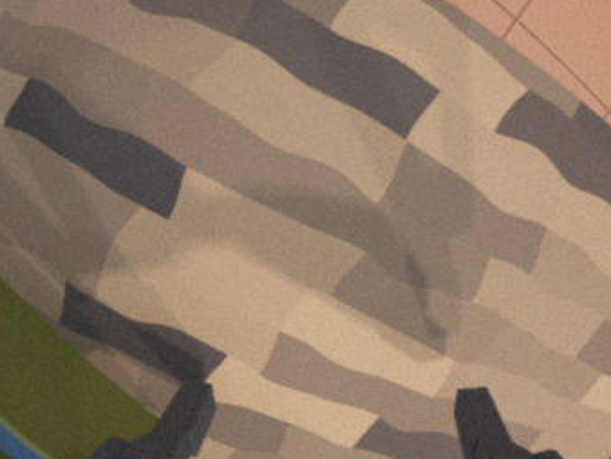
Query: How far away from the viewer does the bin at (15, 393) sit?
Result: 5.4 inches
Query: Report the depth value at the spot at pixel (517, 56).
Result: 5.8 inches
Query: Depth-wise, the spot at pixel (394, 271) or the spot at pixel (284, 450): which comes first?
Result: the spot at pixel (394, 271)
